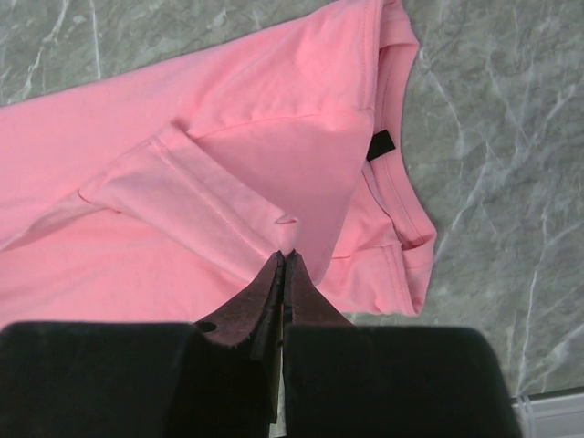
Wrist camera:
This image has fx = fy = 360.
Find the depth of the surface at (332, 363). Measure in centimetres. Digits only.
3.2
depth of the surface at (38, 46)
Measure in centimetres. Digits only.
26.8
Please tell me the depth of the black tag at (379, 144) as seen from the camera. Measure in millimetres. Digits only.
257
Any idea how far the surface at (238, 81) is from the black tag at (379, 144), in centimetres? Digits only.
10.9
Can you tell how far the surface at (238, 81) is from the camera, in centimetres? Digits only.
25.3
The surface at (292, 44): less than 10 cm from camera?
no
